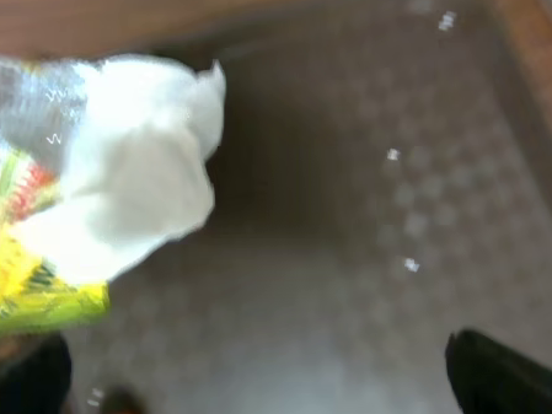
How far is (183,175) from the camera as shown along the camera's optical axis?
0.640 feet

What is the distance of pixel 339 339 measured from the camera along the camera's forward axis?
0.206 metres

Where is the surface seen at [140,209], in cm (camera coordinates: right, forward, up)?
(-6.5, 18.8, -0.1)

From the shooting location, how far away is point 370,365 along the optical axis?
205 mm

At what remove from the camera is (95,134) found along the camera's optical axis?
0.184 meters

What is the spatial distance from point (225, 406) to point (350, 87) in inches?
7.28

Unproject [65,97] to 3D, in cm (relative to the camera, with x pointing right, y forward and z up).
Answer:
(-10.0, 18.4, 5.2)

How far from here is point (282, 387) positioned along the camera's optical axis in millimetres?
199

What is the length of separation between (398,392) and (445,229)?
89mm

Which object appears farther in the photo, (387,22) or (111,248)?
(387,22)

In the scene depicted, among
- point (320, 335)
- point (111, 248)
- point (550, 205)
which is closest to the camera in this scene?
point (111, 248)

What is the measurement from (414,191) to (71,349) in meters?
0.199

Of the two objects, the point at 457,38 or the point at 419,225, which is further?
the point at 457,38

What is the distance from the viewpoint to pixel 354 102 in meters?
0.231

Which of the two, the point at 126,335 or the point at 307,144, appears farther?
the point at 307,144

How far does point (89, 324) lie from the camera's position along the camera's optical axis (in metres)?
0.198

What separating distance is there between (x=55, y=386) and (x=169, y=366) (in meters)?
0.118

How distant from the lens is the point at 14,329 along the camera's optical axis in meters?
0.195

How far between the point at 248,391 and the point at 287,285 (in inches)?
2.20

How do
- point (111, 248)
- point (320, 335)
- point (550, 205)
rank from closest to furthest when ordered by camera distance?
point (111, 248) → point (320, 335) → point (550, 205)

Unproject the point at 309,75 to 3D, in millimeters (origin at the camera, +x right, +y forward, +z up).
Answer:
(19, 232, 76)

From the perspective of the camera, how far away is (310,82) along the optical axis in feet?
0.760

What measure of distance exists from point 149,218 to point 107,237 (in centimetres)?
2.1
